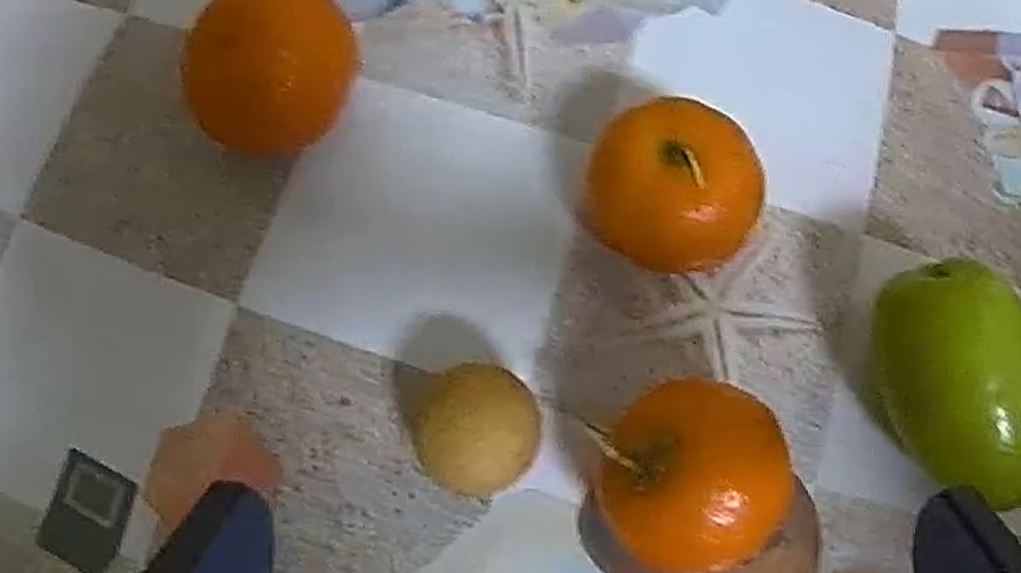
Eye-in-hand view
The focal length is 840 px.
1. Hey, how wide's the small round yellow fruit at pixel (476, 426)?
0.024m
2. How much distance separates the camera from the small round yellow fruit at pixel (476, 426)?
0.149m
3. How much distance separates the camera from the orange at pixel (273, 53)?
0.156m
